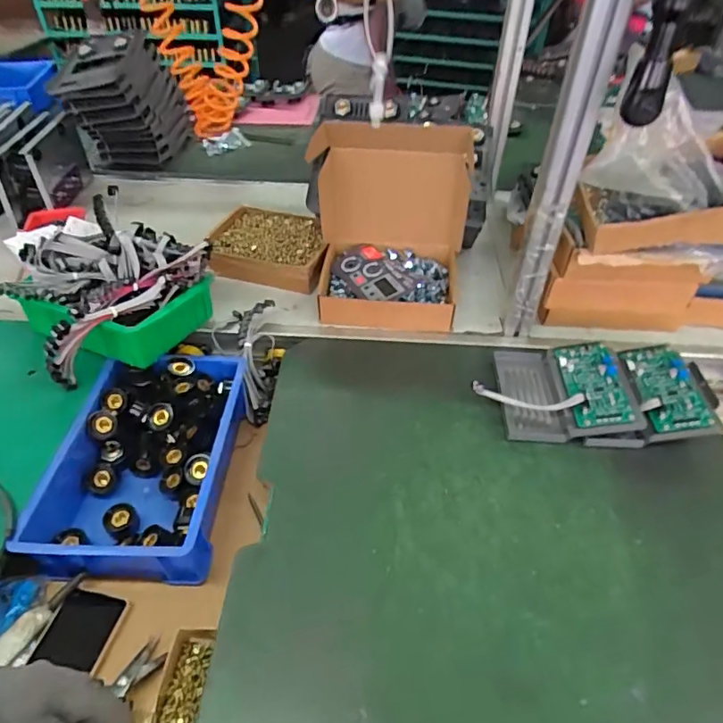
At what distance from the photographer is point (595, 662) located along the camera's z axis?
1.527ft

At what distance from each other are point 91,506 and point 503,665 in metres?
0.512

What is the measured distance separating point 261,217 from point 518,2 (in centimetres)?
58.8

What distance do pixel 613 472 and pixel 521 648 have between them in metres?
0.245

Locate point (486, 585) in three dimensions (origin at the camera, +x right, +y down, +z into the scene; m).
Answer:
(0.126, 0.226, 0.512)

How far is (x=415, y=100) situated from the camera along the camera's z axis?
1508mm

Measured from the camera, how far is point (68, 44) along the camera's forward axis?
1922mm

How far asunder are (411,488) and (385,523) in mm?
52

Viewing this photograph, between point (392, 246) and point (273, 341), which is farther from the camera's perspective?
point (392, 246)

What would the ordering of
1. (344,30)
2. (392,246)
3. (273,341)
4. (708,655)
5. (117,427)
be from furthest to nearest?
(344,30)
(392,246)
(273,341)
(117,427)
(708,655)

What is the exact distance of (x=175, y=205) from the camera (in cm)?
105.2

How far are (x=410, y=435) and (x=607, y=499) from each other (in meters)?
0.237

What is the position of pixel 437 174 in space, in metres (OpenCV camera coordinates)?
(0.121, -0.296, 0.806)

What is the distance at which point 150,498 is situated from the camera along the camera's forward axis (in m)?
0.663

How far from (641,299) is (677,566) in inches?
15.61

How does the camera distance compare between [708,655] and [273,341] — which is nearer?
[708,655]

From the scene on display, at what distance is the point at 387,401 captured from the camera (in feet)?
2.256

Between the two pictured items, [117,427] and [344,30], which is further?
[344,30]

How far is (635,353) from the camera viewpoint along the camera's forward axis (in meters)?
0.708

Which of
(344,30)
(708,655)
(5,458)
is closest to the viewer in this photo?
(708,655)

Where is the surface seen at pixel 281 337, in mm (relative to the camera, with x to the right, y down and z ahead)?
(-124, -37, 788)

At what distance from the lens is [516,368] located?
736mm

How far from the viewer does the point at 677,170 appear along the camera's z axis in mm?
624
